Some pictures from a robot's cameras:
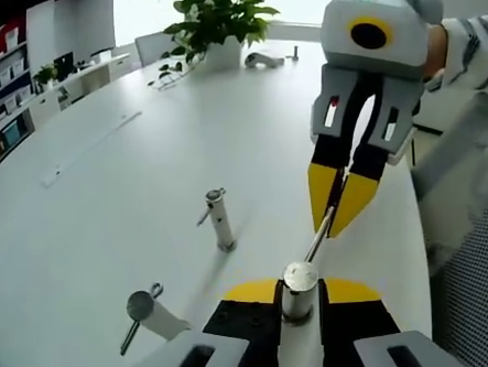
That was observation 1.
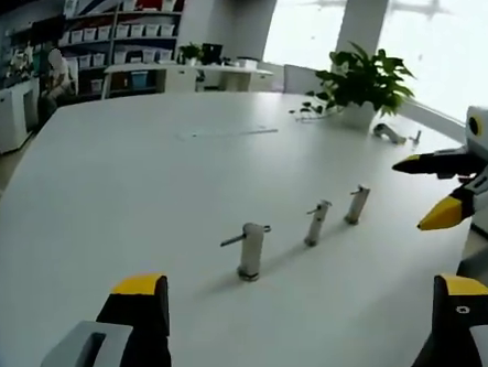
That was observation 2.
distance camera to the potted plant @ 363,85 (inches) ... 30.1
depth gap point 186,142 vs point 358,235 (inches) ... 8.7
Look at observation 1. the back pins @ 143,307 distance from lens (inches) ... 4.3
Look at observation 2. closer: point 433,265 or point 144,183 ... point 433,265
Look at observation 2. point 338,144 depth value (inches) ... 25.0
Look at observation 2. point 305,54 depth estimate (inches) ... 125.6
